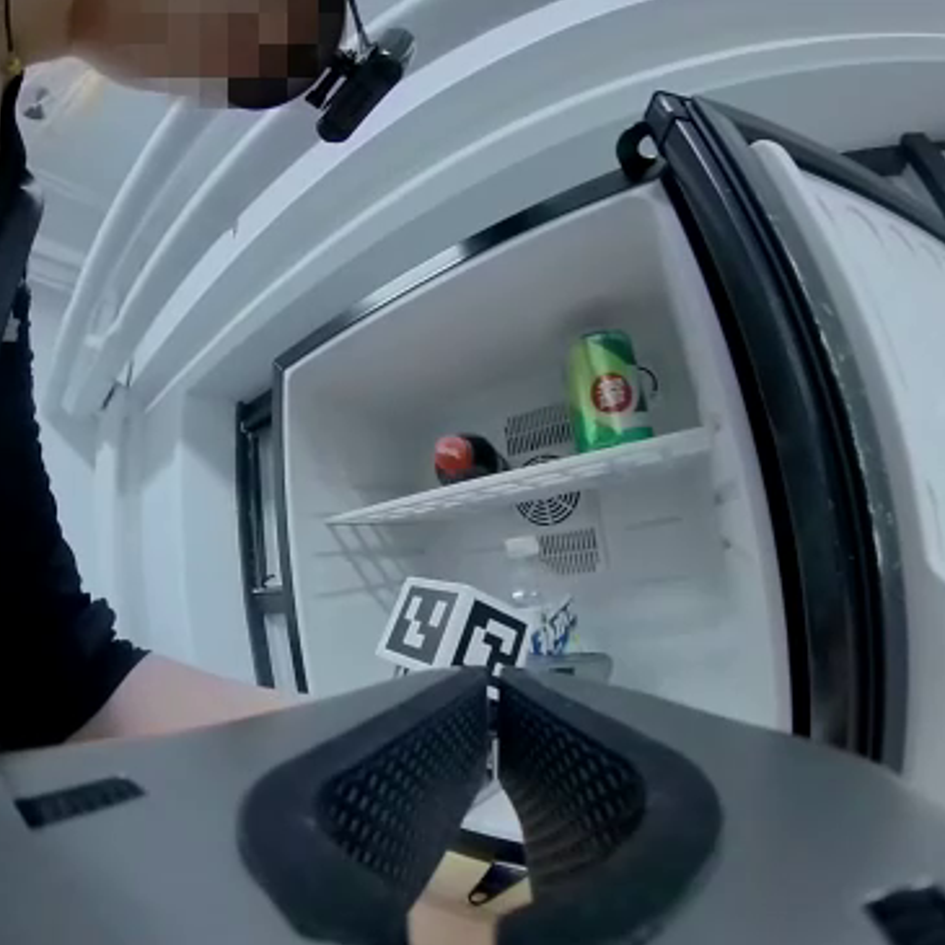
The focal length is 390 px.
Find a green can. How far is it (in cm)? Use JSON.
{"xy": [604, 376], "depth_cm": 29.7}
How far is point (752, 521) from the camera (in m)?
0.174
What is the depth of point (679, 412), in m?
0.367
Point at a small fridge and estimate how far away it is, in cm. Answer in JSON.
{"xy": [840, 547], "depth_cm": 12.3}
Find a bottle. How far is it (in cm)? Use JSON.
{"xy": [459, 454], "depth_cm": 31.4}
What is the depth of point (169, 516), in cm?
133.6
